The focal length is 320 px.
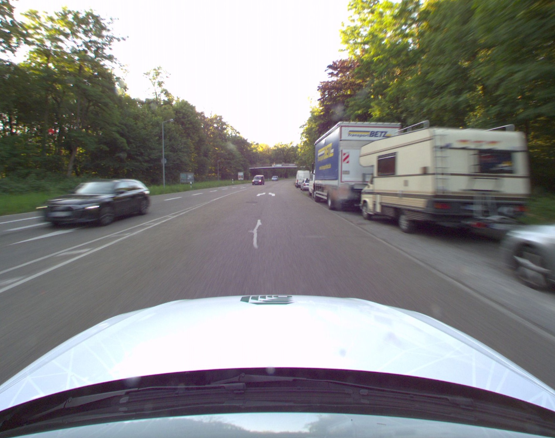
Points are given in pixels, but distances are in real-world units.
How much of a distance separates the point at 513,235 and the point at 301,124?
209 feet

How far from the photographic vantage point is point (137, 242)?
24.1ft

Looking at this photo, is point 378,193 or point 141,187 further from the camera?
point 141,187

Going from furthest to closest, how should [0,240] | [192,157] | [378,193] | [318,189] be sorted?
[192,157], [318,189], [378,193], [0,240]

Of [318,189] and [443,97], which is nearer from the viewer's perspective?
[443,97]

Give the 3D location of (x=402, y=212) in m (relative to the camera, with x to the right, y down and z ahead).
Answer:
(3.54, -0.23, 9.28)

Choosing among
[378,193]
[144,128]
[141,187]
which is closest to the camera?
[378,193]

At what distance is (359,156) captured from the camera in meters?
12.0

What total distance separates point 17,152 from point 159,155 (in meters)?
14.8

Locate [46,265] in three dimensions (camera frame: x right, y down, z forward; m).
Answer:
(-3.98, 0.77, 5.40)

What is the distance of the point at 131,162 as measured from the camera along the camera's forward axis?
3453 centimetres

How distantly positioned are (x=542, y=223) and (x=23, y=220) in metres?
14.0

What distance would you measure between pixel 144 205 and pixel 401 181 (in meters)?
9.82

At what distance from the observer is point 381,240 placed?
7.72 m

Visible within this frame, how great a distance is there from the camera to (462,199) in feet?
24.8

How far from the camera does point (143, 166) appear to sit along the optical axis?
34.0m

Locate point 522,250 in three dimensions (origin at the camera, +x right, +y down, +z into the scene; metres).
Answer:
(3.68, 0.44, 5.07)

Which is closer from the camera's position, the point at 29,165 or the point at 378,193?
the point at 378,193

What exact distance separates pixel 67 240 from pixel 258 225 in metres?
5.15

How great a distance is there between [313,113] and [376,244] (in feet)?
137

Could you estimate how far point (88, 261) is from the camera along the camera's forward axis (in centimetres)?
568

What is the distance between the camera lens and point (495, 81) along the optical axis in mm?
9662

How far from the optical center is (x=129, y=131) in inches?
1334
